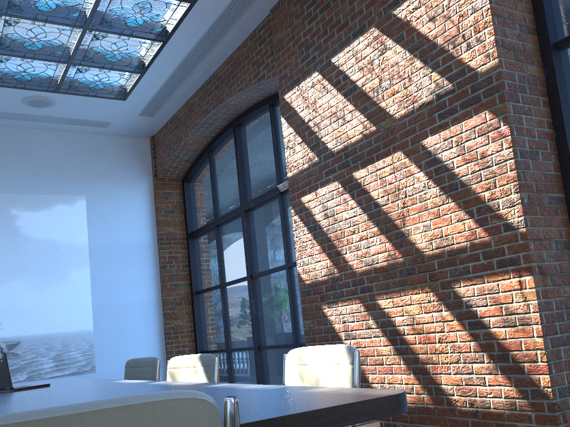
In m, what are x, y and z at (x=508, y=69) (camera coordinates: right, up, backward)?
(1.28, 0.82, -3.46)

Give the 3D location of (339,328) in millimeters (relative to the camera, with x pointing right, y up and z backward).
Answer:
(431, -916, -4748)

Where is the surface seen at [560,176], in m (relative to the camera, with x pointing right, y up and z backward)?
(1.61, 0.22, -3.50)

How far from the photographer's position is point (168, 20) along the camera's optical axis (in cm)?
585

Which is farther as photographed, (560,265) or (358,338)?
(358,338)

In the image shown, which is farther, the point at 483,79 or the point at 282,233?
the point at 282,233

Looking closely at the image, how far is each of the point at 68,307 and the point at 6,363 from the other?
416cm

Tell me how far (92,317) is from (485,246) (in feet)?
19.4

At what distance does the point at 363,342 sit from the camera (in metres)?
4.48

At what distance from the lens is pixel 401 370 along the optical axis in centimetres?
410

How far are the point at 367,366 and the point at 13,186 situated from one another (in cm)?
552

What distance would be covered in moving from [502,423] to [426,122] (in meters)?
1.91

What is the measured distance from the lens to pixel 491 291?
3440 millimetres

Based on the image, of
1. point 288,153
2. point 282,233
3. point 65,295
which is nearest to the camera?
point 288,153

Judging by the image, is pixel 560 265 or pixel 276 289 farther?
pixel 276 289

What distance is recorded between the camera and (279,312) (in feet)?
21.5

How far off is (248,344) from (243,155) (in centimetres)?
227

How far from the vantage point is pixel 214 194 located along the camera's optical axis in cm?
804

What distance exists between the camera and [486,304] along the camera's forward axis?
3468mm

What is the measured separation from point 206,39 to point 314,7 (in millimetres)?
1504

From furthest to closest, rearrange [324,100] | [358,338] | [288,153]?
1. [288,153]
2. [324,100]
3. [358,338]

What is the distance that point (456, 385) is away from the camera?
3.65 meters

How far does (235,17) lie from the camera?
5.87m
